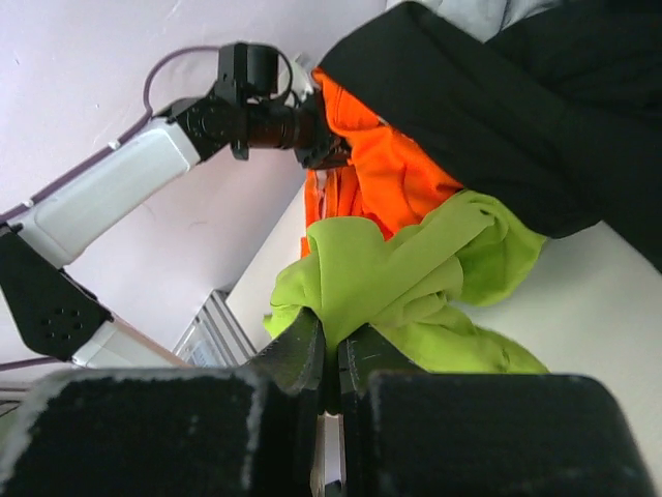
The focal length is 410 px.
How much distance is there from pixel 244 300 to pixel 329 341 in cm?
71.9

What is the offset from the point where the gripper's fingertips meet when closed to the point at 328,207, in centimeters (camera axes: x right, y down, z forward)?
(-1.0, -8.1, 45.0)

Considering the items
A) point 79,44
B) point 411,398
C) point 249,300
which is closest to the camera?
point 411,398

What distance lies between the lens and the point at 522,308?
46.7 cm

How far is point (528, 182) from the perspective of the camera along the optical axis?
1.194 feet

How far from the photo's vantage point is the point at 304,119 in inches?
21.20

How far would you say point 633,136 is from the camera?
31.9cm

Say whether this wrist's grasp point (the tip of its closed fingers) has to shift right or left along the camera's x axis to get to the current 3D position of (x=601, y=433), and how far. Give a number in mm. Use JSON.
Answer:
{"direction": "right", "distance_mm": 21}

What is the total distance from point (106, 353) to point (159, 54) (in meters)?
0.427

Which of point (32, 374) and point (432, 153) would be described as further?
point (32, 374)

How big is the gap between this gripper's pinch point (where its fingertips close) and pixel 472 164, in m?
0.270

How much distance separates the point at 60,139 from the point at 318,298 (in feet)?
2.042

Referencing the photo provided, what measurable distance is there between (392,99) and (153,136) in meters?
0.251

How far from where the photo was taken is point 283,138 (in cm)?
53.0

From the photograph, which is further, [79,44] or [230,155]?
[230,155]

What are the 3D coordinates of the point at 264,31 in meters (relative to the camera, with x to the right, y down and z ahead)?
(-0.116, -0.357, 0.653)

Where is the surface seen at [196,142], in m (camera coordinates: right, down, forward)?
(-0.154, -0.120, 0.443)

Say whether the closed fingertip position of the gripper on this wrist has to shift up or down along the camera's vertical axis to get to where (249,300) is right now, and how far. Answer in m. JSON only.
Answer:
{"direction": "down", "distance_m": 0.078}

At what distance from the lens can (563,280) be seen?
17.67 inches

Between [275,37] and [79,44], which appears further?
[275,37]

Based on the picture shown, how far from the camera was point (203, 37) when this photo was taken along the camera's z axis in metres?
0.606

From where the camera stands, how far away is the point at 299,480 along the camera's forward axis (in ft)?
0.200

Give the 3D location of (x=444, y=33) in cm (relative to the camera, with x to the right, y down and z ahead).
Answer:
(10.2, -20.5, 37.8)

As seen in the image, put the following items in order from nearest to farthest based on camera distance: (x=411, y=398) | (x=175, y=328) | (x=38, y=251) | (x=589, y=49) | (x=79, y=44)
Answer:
1. (x=411, y=398)
2. (x=589, y=49)
3. (x=38, y=251)
4. (x=79, y=44)
5. (x=175, y=328)

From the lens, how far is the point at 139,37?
0.560 m

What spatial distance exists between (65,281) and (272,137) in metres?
0.283

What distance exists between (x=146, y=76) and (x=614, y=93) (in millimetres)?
586
